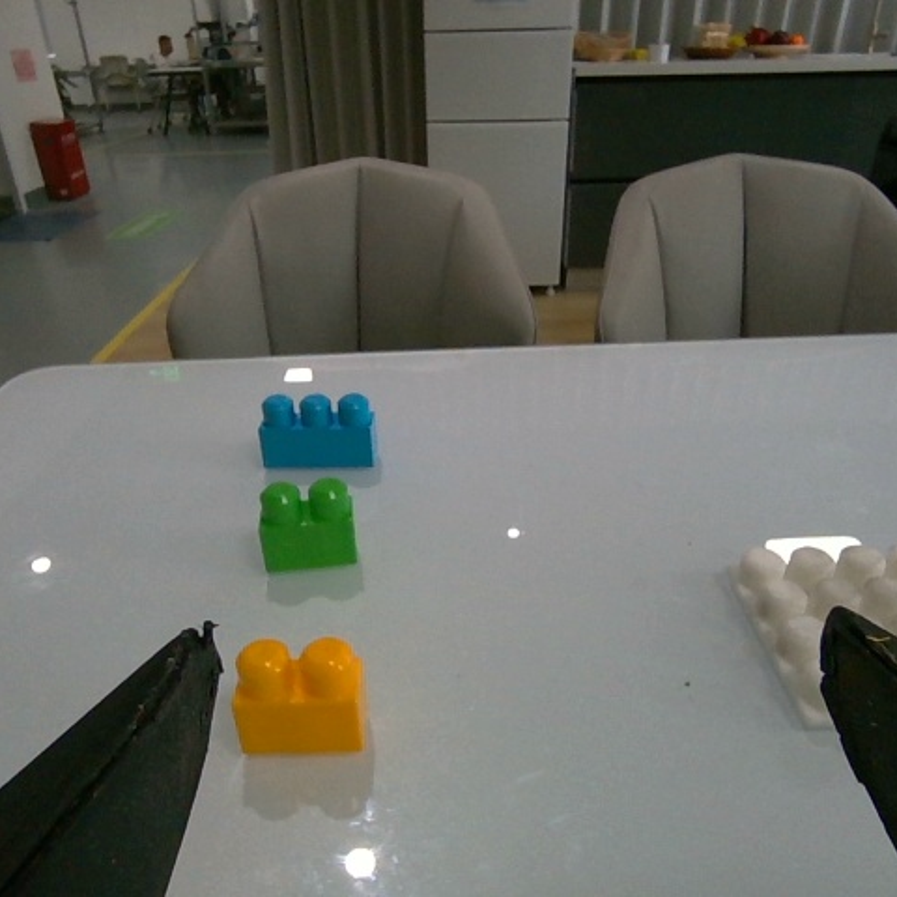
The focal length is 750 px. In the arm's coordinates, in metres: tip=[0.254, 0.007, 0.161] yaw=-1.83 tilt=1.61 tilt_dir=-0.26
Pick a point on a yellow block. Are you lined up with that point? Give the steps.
Yellow block: at (301, 697)
Going straight down, the gripper lands: below the picture
Offset right in the picture ~ -0.067 m
Offset up in the picture ~ 0.190 m
Picture right, in the arm's axes = (cos(yaw), sin(yaw)) = (cos(-1.83), sin(-1.83)) = (-0.256, -0.967)
Picture up, in the arm's axes = (-sin(yaw), cos(yaw)) = (0.967, -0.256)
Move = offset right * picture right + offset up * picture up = -0.067 * (-0.256, -0.967) + 0.190 * (0.967, -0.256) = (0.201, 0.016) m
Target = tip + move = (0.254, 0.007) + (0.201, 0.016) = (0.455, 0.023) m
Length of the move = sqrt(0.201**2 + 0.016**2) = 0.202 m
Lined up (within 0.02 m)? 0.202 >= 0.02, so no
